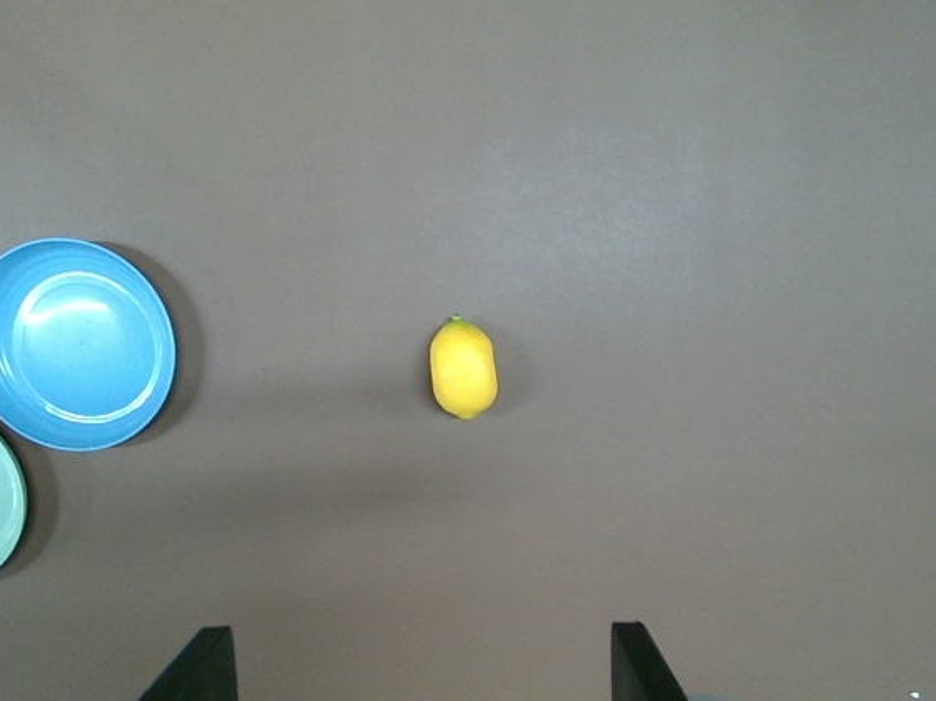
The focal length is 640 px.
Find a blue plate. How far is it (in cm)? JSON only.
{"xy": [68, 329], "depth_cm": 60.2}
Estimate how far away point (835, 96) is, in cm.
56.3
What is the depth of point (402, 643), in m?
0.662
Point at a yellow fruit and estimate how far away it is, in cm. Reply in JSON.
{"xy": [460, 348], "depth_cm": 55.5}
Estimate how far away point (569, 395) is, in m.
0.614
